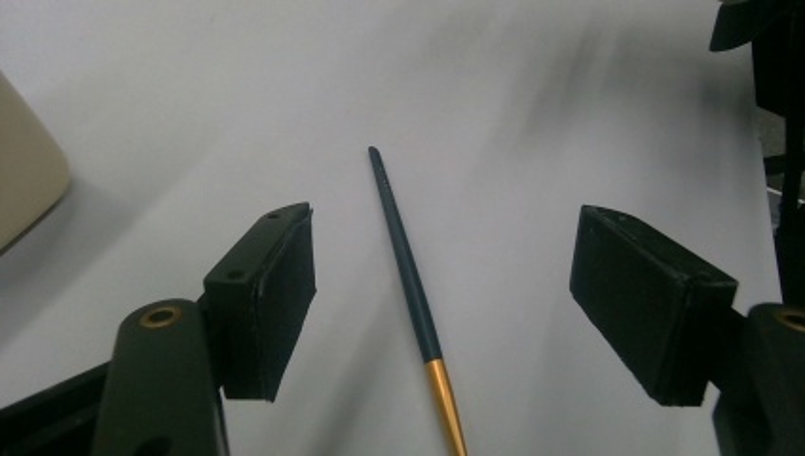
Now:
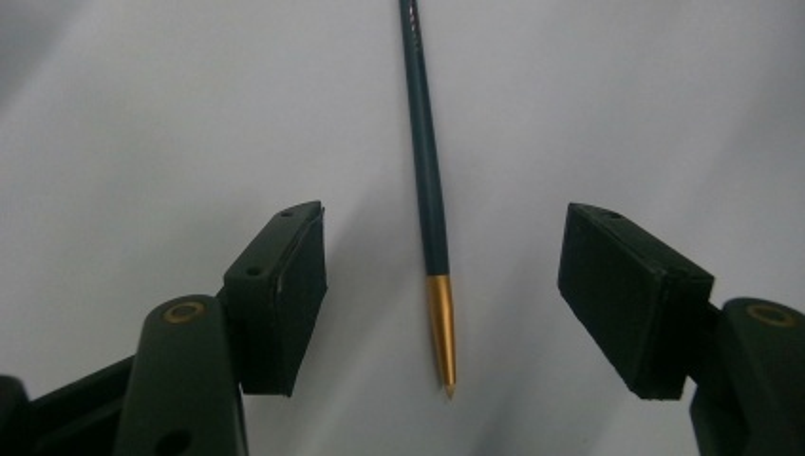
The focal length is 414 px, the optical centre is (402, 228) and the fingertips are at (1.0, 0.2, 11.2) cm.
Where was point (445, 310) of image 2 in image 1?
[444, 396]
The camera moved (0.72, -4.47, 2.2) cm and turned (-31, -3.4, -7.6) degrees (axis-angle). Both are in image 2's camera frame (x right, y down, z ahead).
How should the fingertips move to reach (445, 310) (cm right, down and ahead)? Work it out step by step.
In image 1: (444, 396)
Lens distortion: small
With the camera's turn undone = (444, 396) rotated by (31, 3.4, 7.6) degrees = (459, 169)
Shift in y = 169 - 310 = -141 px
Pixels from centre = 169 - 228 = -59 px
Depth = (focal length · move down - pixels from centre · move ahead) / shift = (414 · (-4.47) - (-59) · 2.2) / (-141) = (-1850.58 - (-129.8)) / (-141) = -1720.78 / (-141) = 12.2 cm
Right of the camera = (x - centre x) · depth / focal length = (445 - 402) · 12.2 / 414 = 1.3 cm
Down from the camera = (y - centre y) · depth / focal length = (310 - 228) · 12.2 / 414 = 2.4 cm
From the fingertips = (right, down, depth) - fingertips = (1.3, 2.4, 12.2) - (1.0, 0.2, 11.2) = (0.3, 2.2, 1.0) cm
Between the fingers? no
